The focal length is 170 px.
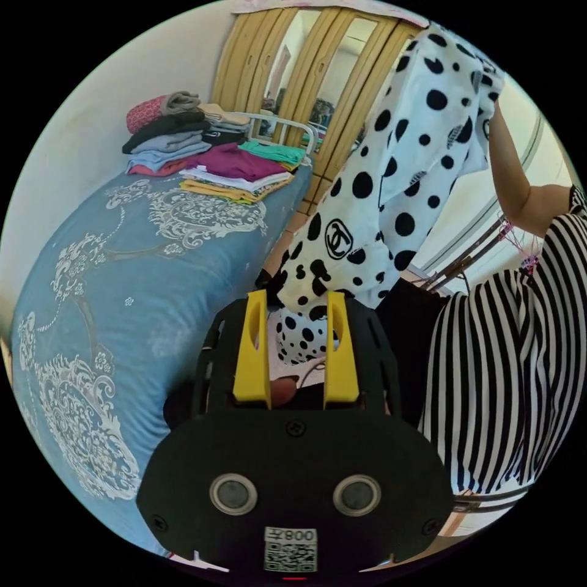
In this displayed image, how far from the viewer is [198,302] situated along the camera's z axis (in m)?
0.333

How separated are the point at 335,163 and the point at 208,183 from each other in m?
1.057

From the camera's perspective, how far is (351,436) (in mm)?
43

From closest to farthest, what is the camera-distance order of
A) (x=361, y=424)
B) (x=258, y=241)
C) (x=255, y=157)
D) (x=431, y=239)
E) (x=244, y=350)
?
(x=361, y=424) → (x=244, y=350) → (x=258, y=241) → (x=255, y=157) → (x=431, y=239)

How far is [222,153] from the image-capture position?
52.8cm

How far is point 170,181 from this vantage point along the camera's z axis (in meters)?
0.524

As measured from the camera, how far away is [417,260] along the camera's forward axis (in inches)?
56.80

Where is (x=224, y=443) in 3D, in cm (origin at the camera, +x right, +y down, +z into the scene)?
(-2.3, 4.7, 4.1)

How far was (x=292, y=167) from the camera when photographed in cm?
72.4

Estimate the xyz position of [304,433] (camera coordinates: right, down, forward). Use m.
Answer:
(0.003, 0.044, 0.045)

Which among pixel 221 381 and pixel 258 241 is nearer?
pixel 221 381

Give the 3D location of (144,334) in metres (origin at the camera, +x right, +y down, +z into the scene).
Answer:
(-0.308, 0.074, 0.266)

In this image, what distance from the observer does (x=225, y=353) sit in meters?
0.077

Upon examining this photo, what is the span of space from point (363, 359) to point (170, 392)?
14.03 inches

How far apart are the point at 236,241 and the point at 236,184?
26.2 cm

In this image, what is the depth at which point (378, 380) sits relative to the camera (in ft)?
0.216

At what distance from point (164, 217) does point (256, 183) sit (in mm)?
338

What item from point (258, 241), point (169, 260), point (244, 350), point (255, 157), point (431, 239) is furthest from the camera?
point (431, 239)

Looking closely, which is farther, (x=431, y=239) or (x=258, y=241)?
(x=431, y=239)

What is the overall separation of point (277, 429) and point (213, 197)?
0.686m

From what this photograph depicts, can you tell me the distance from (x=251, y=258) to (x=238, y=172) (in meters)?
0.354

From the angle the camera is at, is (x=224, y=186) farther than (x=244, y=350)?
Yes

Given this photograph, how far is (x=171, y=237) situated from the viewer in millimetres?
392
